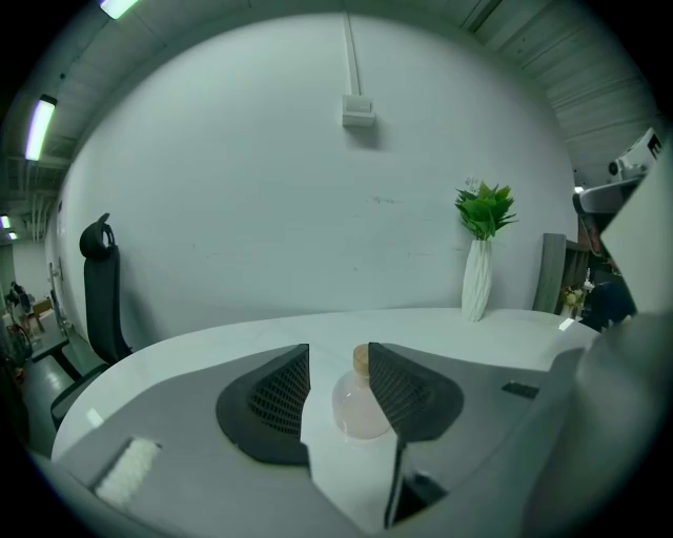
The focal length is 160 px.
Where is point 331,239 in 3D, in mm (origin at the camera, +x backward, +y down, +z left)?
(-417, -79, 19)

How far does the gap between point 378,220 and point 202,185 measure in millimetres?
540

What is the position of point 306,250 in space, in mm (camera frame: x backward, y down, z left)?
(-420, -48, 87)

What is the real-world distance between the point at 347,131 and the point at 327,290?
17.95 inches

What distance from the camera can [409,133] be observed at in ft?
1.207

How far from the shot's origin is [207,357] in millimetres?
238

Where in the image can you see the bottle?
(361,400)

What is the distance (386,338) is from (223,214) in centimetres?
54.1

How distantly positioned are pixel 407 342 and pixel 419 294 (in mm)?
197

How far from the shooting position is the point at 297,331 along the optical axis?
35.3cm

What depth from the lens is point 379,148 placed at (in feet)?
1.232

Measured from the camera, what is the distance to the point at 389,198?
0.404 meters

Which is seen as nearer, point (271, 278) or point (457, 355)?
point (457, 355)

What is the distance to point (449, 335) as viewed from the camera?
31.3cm

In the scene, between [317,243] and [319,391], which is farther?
[317,243]

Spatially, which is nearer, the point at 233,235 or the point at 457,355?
the point at 457,355

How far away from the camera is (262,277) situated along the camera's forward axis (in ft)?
1.400

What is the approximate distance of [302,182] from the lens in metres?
0.385
